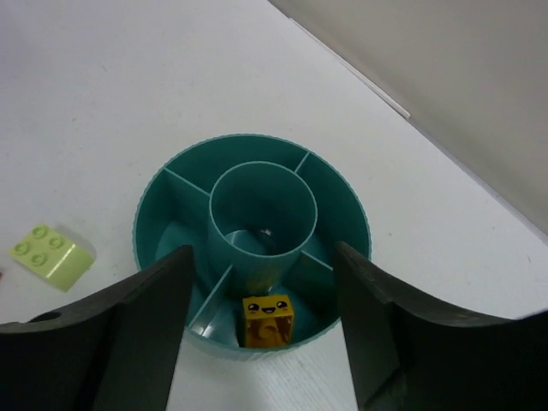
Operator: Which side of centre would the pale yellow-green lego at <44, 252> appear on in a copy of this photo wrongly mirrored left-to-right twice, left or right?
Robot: Left.
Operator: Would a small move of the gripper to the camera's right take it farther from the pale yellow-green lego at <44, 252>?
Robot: Yes.
